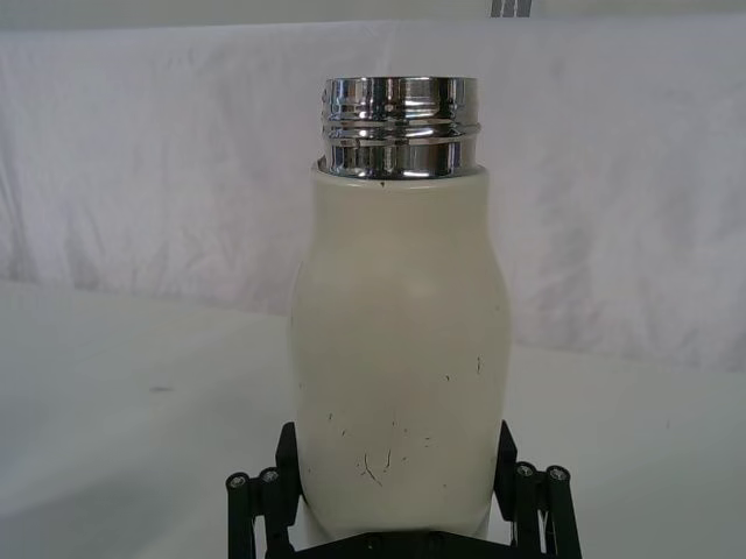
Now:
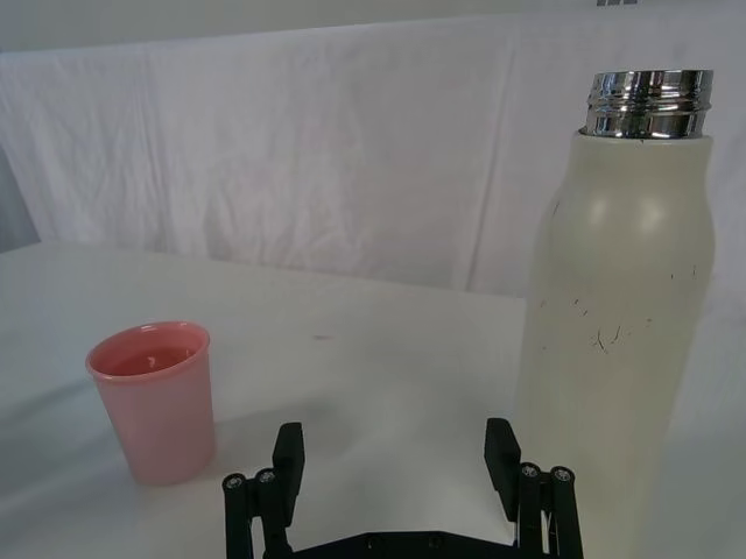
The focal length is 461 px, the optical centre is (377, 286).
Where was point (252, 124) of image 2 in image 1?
[112, 132]
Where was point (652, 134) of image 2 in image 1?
[402, 172]
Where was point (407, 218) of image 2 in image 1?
[289, 240]
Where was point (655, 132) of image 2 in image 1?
[407, 169]
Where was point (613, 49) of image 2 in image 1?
[494, 62]
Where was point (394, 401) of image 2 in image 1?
[223, 476]
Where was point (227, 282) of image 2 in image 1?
[76, 317]
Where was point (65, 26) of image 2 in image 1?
out of view
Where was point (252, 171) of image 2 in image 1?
[116, 186]
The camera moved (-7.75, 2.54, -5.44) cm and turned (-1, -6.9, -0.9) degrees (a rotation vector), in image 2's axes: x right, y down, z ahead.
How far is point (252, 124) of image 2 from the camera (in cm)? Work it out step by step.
In image 1: (112, 132)
Lens distortion: small
Without the rotation = (112, 132) rotated by (1, 6.9, 0.9) degrees = (182, 129)
Shift in x = 182 - 252 = -70 px
Pixels from centre = 182 - 377 = -195 px
Depth = (focal length * move right - pixels from centre * move ahead) / shift = (461 * (-7.75) - (-195) * (-5.44)) / (-70) = (-3572.75 - 1060.8) / (-70) = -4633.55 / (-70) = 66.2 cm
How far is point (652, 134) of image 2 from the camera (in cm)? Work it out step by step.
In image 1: (402, 172)
Lens distortion: small
Without the rotation = (402, 172) rotated by (1, 6.9, 0.9) degrees = (460, 163)
Shift in x = 460 - 652 = -192 px
Pixels from centre = 460 - 377 = 83 px
Depth = (focal length * move right - pixels from centre * move ahead) / shift = (461 * (-7.75) - 83 * (-5.44)) / (-192) = (-3572.75 - (-451.52)) / (-192) = -3121.23 / (-192) = 16.3 cm
